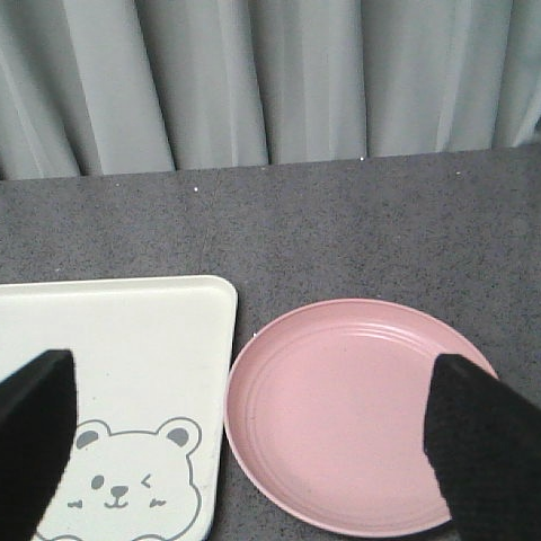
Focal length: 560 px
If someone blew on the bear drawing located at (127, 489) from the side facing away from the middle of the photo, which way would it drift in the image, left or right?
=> right
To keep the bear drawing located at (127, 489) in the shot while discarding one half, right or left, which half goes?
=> right
